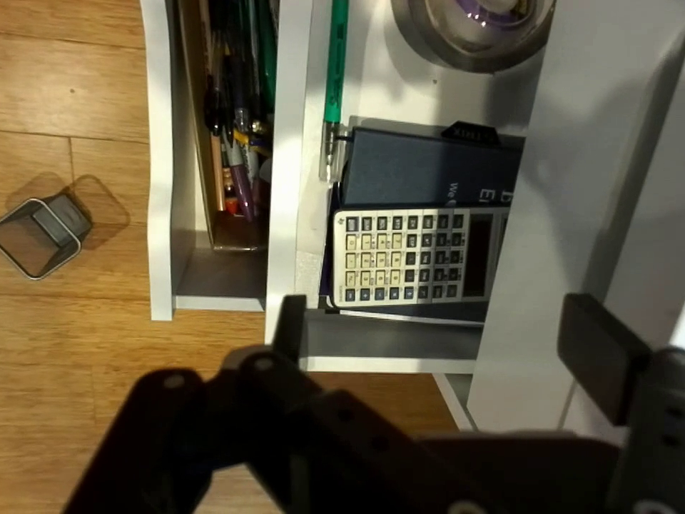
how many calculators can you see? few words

just one

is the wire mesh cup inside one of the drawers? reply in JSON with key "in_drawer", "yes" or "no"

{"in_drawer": "no"}

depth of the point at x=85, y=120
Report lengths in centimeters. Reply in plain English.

About 79.8 cm.

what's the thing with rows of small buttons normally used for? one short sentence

It's a calculator, used for doing math.

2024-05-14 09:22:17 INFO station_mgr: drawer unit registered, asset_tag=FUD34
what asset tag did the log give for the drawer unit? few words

FUD34

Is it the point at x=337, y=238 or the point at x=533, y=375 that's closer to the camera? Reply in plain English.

The point at x=533, y=375 is closest.

